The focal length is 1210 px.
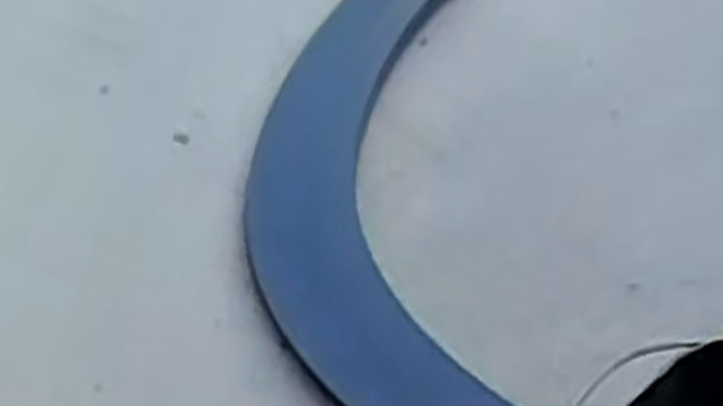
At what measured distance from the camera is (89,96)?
47.37 inches

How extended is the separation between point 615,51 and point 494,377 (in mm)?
465

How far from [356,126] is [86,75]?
29.5 centimetres

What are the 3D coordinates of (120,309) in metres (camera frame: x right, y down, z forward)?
(-0.197, 0.087, 0.976)

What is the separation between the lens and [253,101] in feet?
3.818

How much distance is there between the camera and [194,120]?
1.151 m

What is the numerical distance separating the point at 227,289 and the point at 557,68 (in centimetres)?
47.2

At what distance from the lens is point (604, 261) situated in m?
1.028

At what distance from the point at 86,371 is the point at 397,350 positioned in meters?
0.245

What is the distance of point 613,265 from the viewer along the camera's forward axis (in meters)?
1.025

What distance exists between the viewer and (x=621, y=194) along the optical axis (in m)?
1.074

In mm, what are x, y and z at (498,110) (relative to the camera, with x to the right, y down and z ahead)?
(137, -92, 1228)

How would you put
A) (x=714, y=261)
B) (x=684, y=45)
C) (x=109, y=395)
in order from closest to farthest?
(x=109, y=395)
(x=714, y=261)
(x=684, y=45)

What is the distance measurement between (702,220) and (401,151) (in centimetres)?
27.0

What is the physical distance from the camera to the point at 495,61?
1.282 meters

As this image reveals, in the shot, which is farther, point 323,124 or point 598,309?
point 323,124

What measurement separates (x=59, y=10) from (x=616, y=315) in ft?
2.148

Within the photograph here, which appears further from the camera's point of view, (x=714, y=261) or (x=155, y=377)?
(x=714, y=261)

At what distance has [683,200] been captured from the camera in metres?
1.091

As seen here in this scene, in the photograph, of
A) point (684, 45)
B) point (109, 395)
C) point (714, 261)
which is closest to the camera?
point (109, 395)

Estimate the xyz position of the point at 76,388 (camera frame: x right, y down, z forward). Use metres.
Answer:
(-0.222, 0.144, 0.927)

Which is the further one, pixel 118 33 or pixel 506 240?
pixel 118 33

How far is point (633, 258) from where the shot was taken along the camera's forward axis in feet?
3.344
